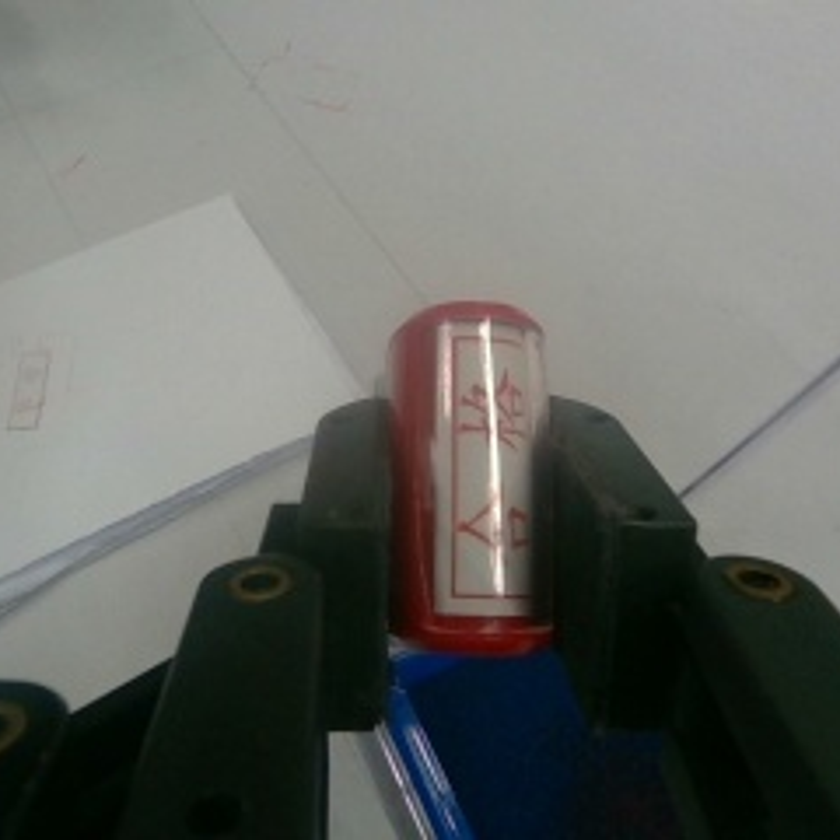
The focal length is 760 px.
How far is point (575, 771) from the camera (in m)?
0.175
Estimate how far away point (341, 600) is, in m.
0.077
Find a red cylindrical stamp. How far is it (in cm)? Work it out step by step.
Location: (470, 400)
Edges: (469, 302), (469, 649)
Size in the image = 649 - 302 = 347 px
Real size ≈ 4.4 cm
Depth = focal length · real size / size in the image = 760 · 4.4 / 347 = 9.6 cm
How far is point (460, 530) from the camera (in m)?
0.091
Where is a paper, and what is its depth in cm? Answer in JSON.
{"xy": [54, 411], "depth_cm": 22.9}
